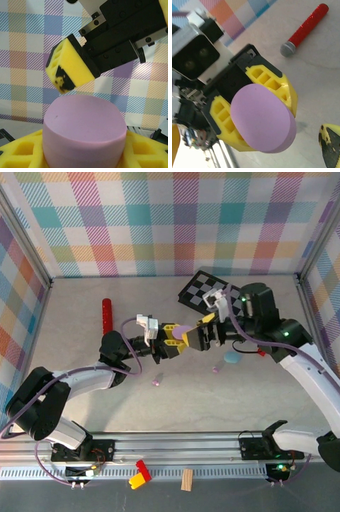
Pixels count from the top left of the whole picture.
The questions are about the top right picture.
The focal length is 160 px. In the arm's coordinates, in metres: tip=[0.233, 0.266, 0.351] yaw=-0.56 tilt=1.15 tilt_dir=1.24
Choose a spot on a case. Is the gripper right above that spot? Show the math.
Case: at (262, 117)
Spot straight below the gripper: (262, 140)
Gap right in the image ~ 0.001 m
Gap up in the image ~ 0.016 m
Image right, in the arm's axes = (cos(yaw), sin(yaw)) = (cos(-0.56), sin(-0.56)) = (0.847, -0.531)
Image up, in the arm's axes = (-sin(yaw), cos(yaw)) = (0.531, 0.847)
Move = gap right * image right + gap up * image up = 0.001 * (0.847, -0.531) + 0.016 * (0.531, 0.847) = (0.009, 0.013) m
Goal = tip + move = (0.233, 0.266) + (0.009, 0.013) = (0.242, 0.279) m
Length of the move = sqrt(0.009**2 + 0.013**2) = 0.016 m
Lined up (within 0.02 m)? 0.016 < 0.02, so yes
